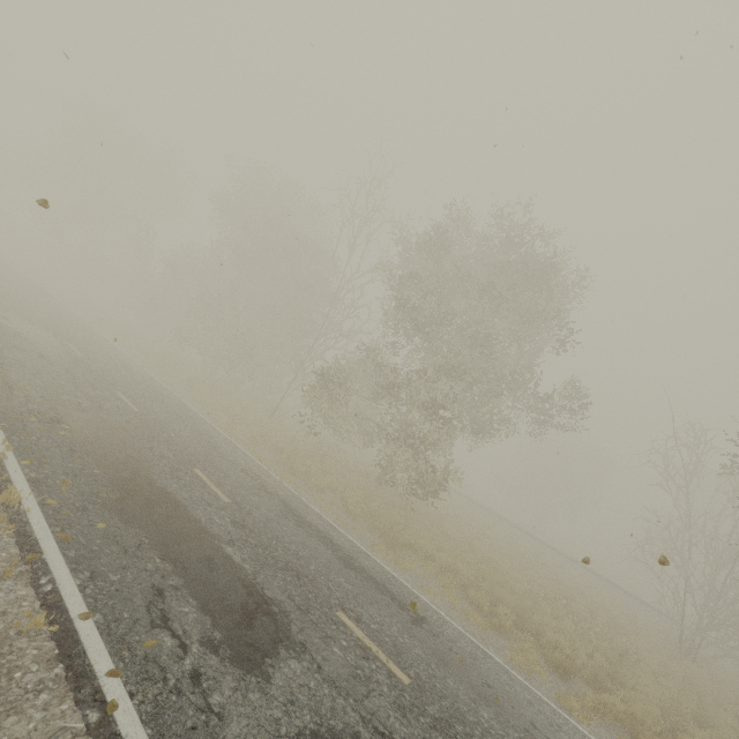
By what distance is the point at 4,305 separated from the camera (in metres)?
15.1

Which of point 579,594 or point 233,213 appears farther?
point 233,213

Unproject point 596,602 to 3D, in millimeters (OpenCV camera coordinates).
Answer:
(12416, 12731, 20219)

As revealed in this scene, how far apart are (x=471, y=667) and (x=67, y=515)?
7.45 metres

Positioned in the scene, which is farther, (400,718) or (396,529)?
(396,529)

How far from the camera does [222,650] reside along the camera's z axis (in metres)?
4.47

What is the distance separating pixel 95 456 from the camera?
7.32 meters

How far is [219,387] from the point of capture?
2245 centimetres

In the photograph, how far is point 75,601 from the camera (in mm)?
4176

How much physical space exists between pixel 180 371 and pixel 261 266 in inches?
352

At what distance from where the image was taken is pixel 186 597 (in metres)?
4.99

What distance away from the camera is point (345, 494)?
1440 cm

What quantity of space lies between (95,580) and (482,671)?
6900 mm

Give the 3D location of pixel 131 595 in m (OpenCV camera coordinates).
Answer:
(-2.97, 2.81, 4.60)

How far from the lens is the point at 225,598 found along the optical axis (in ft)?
17.5

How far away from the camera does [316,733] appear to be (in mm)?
4043

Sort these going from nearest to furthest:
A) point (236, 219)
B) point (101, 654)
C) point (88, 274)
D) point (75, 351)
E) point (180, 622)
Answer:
point (101, 654)
point (180, 622)
point (75, 351)
point (236, 219)
point (88, 274)

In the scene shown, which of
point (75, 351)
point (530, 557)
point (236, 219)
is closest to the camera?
point (75, 351)

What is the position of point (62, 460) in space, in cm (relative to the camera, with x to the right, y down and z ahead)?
(-553, 164, 667)

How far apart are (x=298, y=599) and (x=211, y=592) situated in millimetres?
1515
